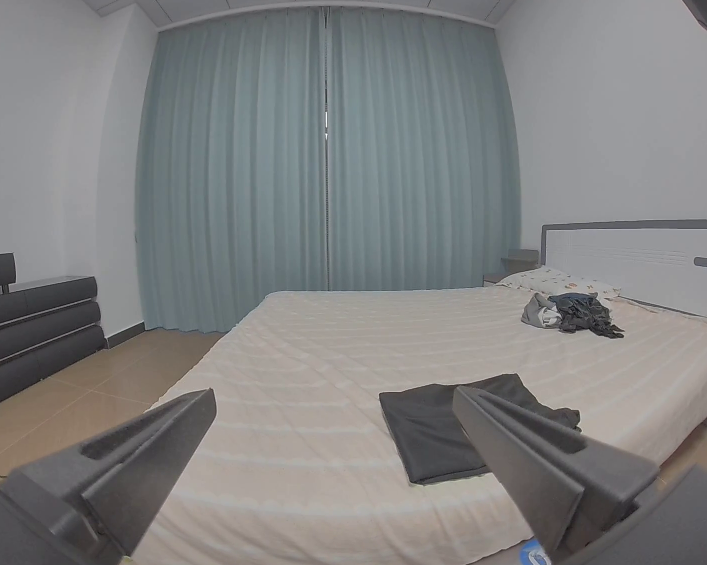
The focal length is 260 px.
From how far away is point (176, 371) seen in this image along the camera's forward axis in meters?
1.29

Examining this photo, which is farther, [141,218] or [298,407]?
[141,218]

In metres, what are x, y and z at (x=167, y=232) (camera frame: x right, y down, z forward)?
(-1.502, -0.390, 1.780)

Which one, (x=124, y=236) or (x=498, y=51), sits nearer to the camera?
(x=124, y=236)

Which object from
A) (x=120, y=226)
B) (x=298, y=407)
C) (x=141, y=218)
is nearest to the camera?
(x=298, y=407)

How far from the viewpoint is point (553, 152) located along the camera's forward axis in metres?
1.55

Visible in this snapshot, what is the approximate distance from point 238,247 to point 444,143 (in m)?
1.84

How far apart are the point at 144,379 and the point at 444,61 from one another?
322.7 centimetres

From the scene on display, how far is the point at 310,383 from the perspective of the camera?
1.834 feet

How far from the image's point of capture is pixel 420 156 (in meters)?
1.89

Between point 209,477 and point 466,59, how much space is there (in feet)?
9.80

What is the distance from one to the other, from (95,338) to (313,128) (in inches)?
87.31

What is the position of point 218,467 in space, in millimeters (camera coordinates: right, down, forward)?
(-186, 269, 297)

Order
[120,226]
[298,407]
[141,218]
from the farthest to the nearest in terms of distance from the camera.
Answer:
[141,218] → [120,226] → [298,407]

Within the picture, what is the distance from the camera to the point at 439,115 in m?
1.85

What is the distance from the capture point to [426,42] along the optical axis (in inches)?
67.99

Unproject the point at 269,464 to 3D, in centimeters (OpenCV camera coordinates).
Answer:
(-11.6, 26.8, 32.4)

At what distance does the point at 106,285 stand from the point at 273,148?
1.65 meters

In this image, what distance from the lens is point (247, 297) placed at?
6.346 feet

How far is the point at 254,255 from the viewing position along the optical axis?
1892mm

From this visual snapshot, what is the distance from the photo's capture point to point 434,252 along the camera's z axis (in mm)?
2025

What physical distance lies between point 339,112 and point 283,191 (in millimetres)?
774

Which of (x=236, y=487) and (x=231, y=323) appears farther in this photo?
(x=231, y=323)
